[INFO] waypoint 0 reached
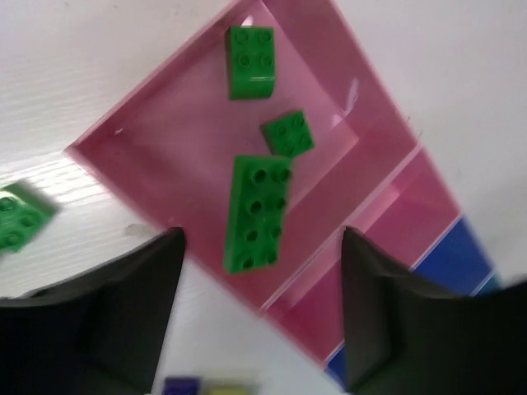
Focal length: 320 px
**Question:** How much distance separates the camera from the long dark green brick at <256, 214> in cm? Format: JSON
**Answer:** {"value_cm": 16.0}

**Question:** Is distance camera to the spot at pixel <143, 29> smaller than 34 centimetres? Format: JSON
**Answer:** {"value": true}

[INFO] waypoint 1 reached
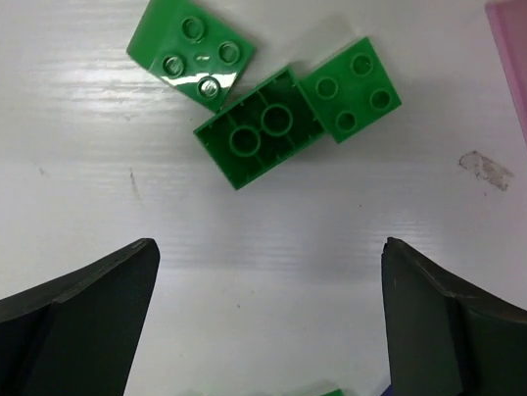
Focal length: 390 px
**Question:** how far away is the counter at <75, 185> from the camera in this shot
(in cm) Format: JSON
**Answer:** {"value_cm": 19.4}

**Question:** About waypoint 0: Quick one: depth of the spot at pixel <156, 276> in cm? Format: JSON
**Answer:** {"value_cm": 11.3}

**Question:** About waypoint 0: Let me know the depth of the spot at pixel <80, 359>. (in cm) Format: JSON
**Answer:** {"value_cm": 7.0}

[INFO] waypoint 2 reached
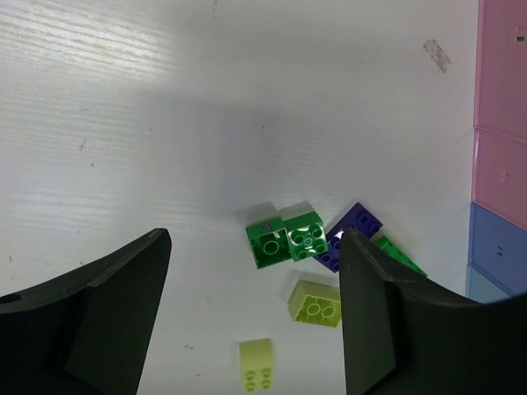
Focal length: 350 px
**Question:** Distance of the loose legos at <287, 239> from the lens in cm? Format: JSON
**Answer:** {"value_cm": 28.5}

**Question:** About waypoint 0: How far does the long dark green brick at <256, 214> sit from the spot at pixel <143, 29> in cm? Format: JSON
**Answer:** {"value_cm": 15.9}

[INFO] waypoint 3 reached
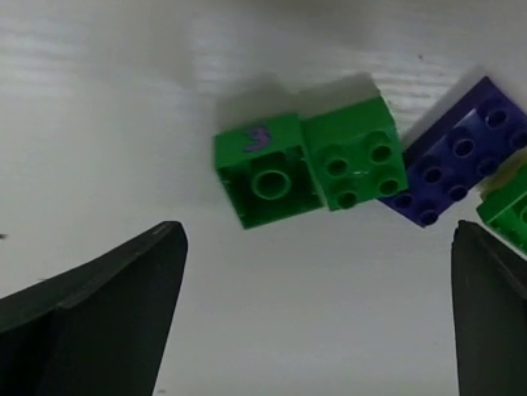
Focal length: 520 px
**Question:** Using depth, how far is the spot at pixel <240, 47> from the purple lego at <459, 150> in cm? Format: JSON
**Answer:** {"value_cm": 9.1}

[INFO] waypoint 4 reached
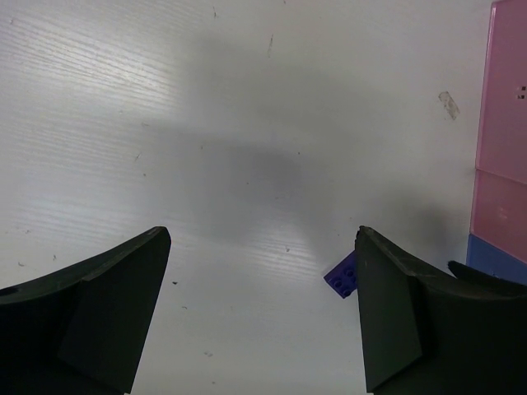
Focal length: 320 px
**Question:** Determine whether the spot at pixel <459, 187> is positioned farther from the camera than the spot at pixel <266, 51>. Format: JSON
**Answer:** {"value": true}

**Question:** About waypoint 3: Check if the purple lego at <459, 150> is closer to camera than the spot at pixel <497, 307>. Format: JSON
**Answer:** {"value": false}

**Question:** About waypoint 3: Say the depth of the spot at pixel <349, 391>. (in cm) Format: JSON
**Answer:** {"value_cm": 31.9}

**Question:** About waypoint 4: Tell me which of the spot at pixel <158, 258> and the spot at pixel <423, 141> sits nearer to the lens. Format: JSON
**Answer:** {"value": "spot at pixel <158, 258>"}

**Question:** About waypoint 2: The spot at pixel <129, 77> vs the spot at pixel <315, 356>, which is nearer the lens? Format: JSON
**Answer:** {"value": "spot at pixel <129, 77>"}

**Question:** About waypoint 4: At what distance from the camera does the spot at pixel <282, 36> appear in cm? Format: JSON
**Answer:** {"value_cm": 24.6}

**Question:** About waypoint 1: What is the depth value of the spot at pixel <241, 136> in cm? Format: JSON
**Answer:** {"value_cm": 16.6}

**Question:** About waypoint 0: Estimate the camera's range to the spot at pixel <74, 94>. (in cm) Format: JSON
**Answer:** {"value_cm": 21.4}

